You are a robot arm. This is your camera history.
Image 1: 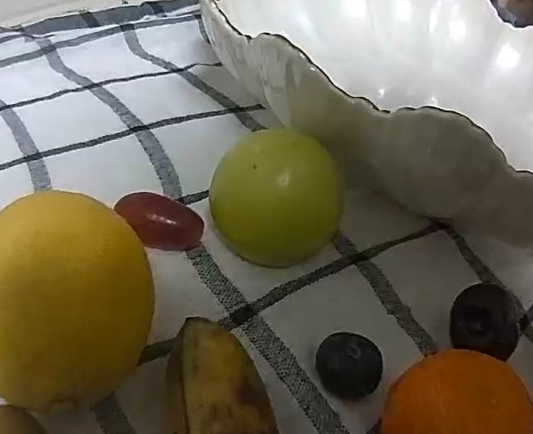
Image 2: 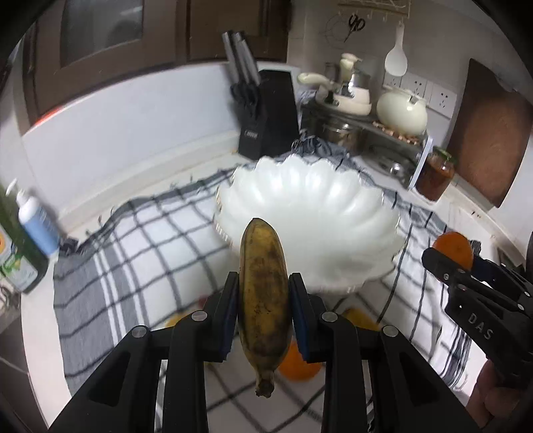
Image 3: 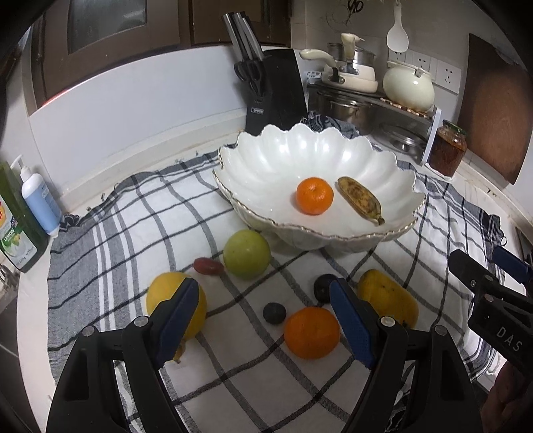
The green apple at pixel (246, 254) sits 188 millimeters from the camera.
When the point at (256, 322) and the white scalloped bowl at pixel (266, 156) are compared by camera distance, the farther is the white scalloped bowl at pixel (266, 156).
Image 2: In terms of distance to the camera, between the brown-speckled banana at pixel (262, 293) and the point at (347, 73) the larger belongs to the point at (347, 73).
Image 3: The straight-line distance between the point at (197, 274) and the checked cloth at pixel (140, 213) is 164 millimeters.
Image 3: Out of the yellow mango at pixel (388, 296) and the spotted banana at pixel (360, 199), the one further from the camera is the spotted banana.
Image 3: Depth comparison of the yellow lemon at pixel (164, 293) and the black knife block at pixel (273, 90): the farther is the black knife block.
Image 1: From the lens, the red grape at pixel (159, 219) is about 174 millimeters away.
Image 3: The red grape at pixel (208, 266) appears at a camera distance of 205 millimeters.
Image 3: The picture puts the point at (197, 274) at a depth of 213 millimeters.
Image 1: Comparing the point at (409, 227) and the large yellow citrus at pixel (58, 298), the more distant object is the point at (409, 227).
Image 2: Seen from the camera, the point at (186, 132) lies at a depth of 429 millimeters.
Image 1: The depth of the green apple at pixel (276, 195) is 160 millimeters.
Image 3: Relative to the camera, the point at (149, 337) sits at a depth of 62 millimeters.
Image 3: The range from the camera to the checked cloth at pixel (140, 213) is 287 millimeters.
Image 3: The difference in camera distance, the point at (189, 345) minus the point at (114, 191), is -151 millimeters.
